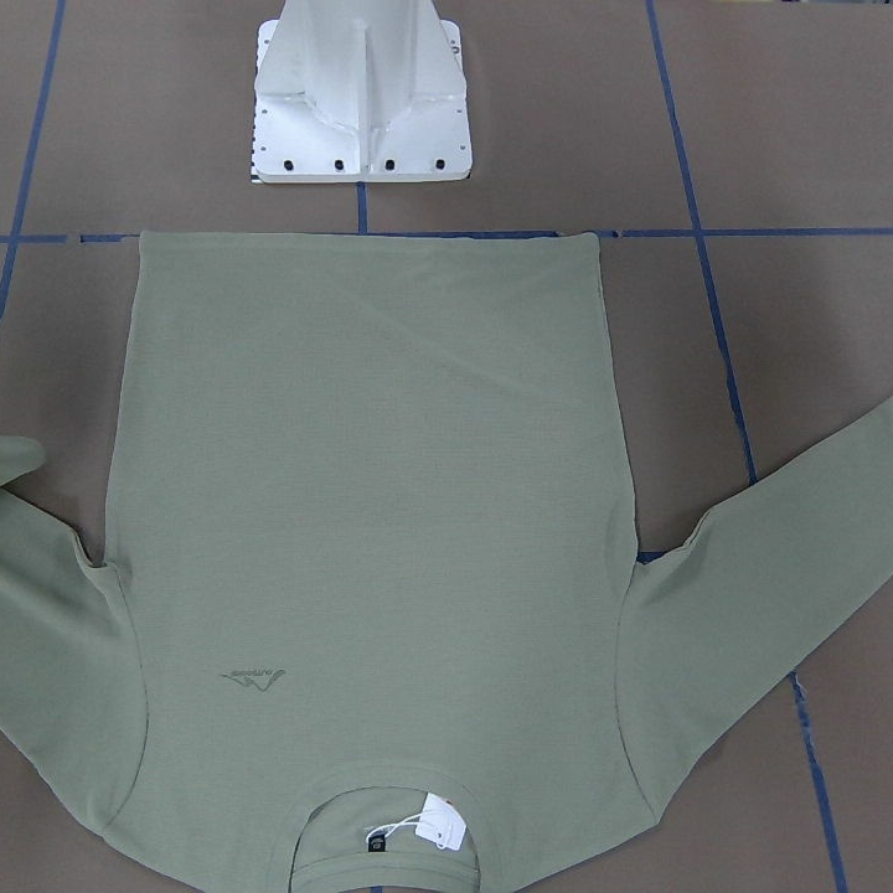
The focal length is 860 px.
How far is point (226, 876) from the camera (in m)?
0.71
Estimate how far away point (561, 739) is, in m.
0.77
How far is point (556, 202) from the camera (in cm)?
103.0
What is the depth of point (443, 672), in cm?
79.0
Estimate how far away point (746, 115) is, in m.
1.11
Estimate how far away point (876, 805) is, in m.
0.76
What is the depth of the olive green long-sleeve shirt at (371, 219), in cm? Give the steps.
Physical size ≈ 54.4 cm
Endpoints: (139, 205), (603, 233)
Size in the image = √((603 - 139)² + (233 - 205)²) = 465 px
Distance = focal length × physical size / size in the image = 860 × 54.4 / 465 = 100.6 cm
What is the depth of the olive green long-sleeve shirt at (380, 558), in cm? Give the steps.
Physical size ≈ 50.1 cm
Endpoints: (122, 544), (639, 572)
Size in the image = √((639 - 122)² + (572 - 544)²) = 518 px
Distance = focal length × physical size / size in the image = 860 × 50.1 / 518 = 83.2 cm
